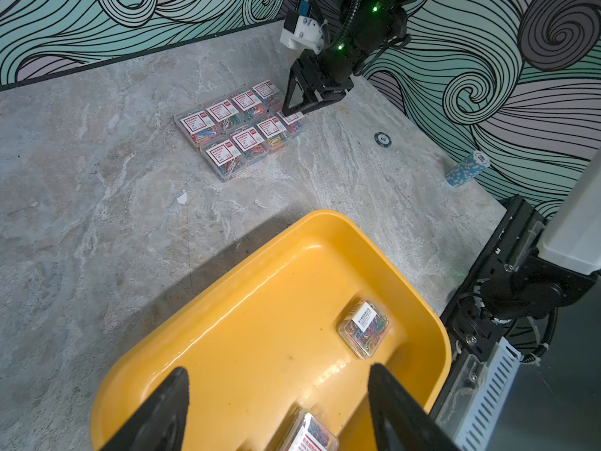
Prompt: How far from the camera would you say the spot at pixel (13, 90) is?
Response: 0.366 m from the camera.

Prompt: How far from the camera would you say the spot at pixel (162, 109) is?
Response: 0.433 m from the camera.

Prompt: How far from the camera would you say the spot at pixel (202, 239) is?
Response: 0.356 m from the camera.

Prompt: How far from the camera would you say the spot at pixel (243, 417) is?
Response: 0.279 m from the camera.

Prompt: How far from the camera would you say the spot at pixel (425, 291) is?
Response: 0.432 m from the camera.

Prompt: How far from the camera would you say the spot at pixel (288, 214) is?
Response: 0.417 m from the camera.

